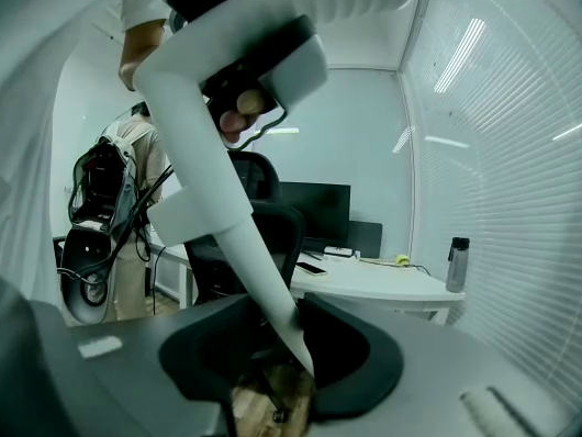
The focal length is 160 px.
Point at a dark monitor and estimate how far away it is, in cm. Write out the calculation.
Position in the image: (324, 204)
Edge pixels: (315, 183), (315, 242)
Apparent size = 242 - 183 = 59 px
Real size ≈ 36.7 cm
Depth = focal length * real size / apparent size = 160 * 36.7 / 59 = 99.5 cm
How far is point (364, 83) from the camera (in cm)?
115.7
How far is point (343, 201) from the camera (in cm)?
99.1
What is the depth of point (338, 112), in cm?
119.2
